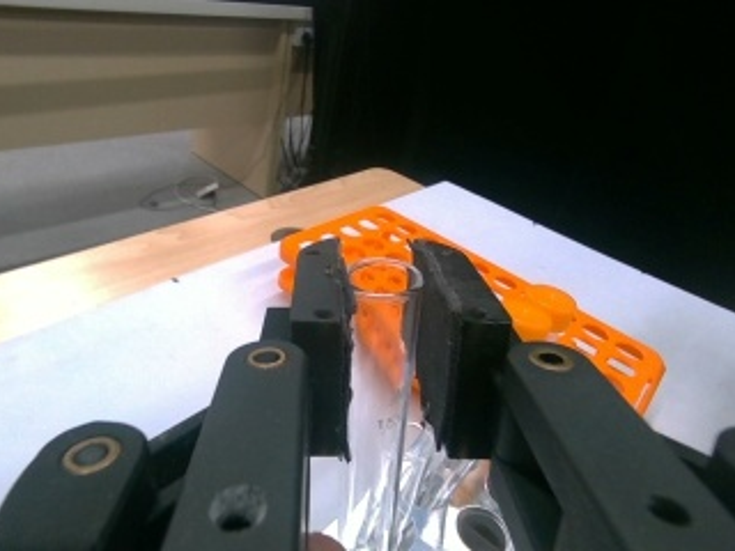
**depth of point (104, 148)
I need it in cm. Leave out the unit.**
209.9

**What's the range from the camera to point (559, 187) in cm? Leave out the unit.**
118.3

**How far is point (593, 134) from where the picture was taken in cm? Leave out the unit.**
110.7

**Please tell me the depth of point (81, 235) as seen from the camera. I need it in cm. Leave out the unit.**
154.0

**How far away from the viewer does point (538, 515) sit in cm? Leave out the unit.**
7.3

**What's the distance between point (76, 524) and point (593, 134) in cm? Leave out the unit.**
122.1

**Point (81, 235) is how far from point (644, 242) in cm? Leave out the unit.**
157.0

